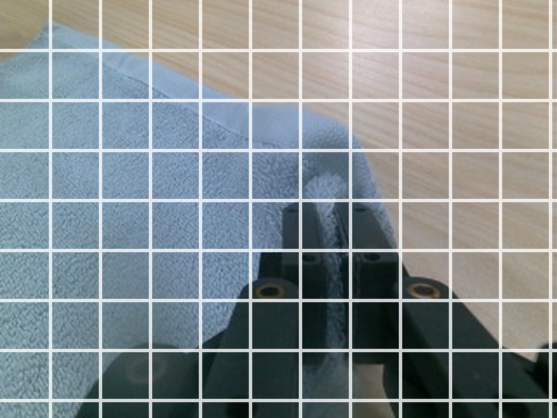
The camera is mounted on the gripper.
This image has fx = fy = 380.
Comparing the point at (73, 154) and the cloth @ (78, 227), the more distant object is the point at (73, 154).
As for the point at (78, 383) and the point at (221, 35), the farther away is the point at (221, 35).
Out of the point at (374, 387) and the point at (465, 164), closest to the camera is the point at (374, 387).
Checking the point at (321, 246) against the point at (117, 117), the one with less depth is the point at (321, 246).
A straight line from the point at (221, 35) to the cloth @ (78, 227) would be 151 millimetres long.
